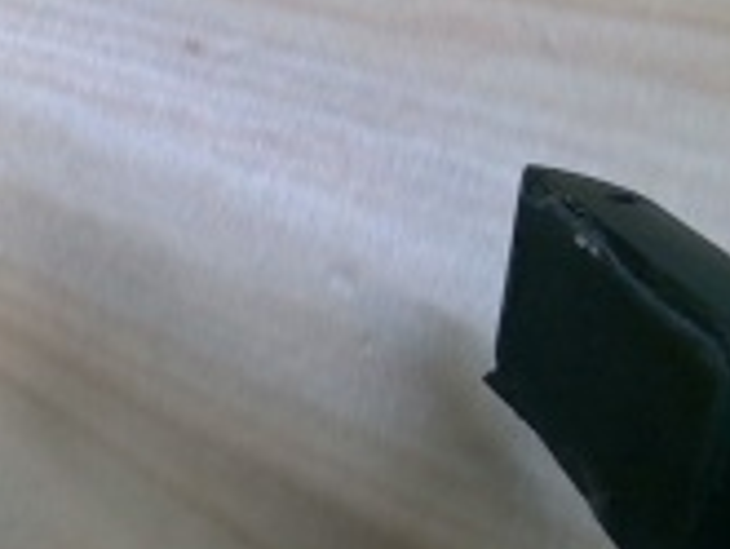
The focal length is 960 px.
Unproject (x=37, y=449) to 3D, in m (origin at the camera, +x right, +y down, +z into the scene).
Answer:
(-0.039, 0.021, 0.110)

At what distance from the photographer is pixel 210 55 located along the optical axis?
12.9cm

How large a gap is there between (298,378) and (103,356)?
24 mm

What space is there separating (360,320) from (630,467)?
0.136 ft

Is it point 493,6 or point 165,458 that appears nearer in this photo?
point 165,458

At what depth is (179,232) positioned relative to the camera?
0.396 feet

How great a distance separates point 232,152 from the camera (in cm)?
12.5

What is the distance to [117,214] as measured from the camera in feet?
0.395

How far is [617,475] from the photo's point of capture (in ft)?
0.290

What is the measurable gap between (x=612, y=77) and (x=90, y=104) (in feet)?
0.227

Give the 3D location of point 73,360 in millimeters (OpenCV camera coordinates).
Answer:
(-36, 11, 114)

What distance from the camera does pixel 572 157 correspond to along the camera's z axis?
0.428 feet

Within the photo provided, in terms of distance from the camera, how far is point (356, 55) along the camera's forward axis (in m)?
0.131

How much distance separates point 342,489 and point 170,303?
3.0 centimetres

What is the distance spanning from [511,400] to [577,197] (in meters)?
0.033

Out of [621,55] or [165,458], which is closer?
[165,458]

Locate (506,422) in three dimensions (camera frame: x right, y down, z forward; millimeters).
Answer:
(15, 17, 119)

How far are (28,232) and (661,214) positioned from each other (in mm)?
73

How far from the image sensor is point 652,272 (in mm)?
84

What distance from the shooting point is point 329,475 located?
11.4 cm
